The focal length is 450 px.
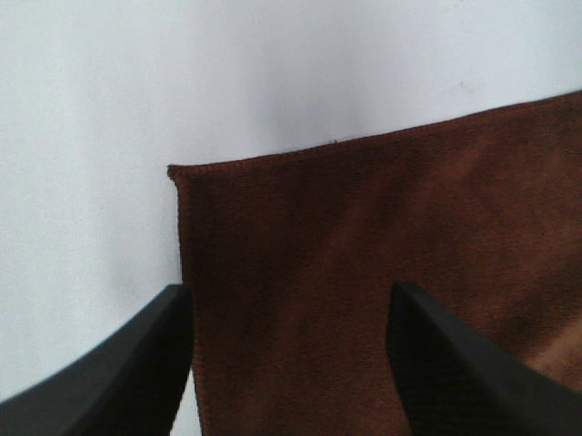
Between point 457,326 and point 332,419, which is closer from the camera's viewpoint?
point 457,326

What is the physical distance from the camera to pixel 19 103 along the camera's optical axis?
18.1 cm

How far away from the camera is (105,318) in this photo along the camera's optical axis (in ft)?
0.59

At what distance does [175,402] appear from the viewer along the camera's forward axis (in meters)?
0.10

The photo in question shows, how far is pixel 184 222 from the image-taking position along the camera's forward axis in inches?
7.24

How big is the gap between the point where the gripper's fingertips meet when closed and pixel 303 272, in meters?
0.07

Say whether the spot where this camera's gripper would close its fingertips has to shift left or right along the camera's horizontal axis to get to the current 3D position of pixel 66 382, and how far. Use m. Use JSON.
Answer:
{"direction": "left", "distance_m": 0.036}

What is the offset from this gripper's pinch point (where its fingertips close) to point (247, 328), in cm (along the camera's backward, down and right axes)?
(-6.3, 2.2, -1.7)

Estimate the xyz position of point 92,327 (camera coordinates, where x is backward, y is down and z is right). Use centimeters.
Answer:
(-18.0, 5.1, -7.8)

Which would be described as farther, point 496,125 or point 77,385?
point 496,125

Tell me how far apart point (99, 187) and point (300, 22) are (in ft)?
0.35

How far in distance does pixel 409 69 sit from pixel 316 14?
0.05 m

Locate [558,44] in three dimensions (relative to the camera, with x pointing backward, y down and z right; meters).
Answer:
(-0.200, -0.068, 0.119)

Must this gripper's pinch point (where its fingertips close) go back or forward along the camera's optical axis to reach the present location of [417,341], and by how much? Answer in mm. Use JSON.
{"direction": "back", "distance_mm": 22}

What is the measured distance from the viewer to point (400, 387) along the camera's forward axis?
11.2 centimetres

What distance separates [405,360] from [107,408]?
2.68 inches

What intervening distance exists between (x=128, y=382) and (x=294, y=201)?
0.12 m

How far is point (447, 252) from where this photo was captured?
19.2cm

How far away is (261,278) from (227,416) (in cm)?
5.6

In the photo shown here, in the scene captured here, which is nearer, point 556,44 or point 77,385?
point 77,385

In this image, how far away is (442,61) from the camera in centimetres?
19.5

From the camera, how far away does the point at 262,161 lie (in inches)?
7.38

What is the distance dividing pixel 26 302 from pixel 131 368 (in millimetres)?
126

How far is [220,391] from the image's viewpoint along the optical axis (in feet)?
0.60

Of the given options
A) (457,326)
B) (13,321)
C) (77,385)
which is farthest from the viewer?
(13,321)

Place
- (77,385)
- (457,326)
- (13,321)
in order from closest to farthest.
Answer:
1. (77,385)
2. (457,326)
3. (13,321)

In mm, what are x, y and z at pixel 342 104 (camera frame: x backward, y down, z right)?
(-191, -40, 23)
